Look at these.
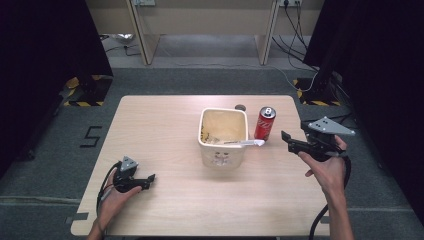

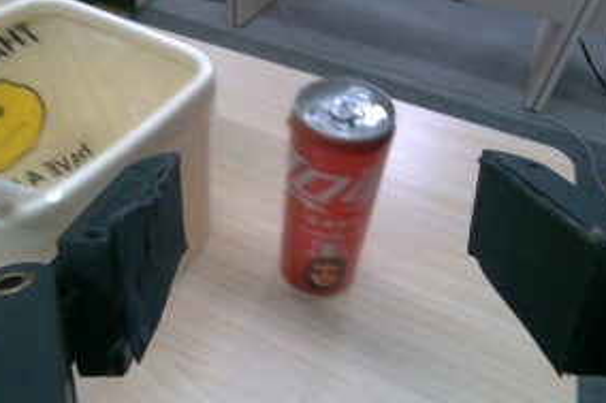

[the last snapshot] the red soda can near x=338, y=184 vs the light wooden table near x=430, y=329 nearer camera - The red soda can.
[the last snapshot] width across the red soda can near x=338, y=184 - 50mm.
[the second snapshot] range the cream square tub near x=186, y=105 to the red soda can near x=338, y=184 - 90mm.
